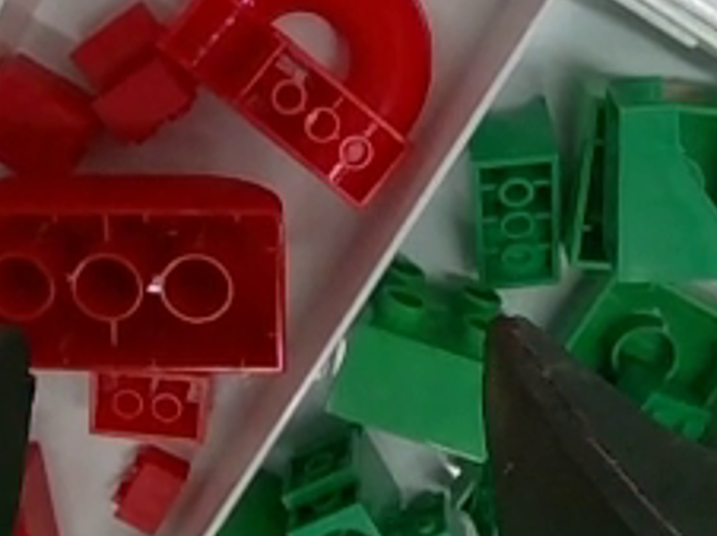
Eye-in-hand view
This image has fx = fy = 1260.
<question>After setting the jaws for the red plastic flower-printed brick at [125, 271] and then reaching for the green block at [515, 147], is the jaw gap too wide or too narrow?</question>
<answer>Too wide.</answer>
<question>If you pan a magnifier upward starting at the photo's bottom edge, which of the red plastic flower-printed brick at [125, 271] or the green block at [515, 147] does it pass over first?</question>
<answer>The red plastic flower-printed brick.</answer>
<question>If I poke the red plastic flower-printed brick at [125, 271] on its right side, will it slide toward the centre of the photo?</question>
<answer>No.</answer>
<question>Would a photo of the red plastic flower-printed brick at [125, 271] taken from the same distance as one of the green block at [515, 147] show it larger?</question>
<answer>Yes.</answer>
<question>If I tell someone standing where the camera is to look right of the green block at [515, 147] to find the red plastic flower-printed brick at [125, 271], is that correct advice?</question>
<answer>No.</answer>
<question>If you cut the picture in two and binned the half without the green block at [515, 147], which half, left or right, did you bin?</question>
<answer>Left.</answer>
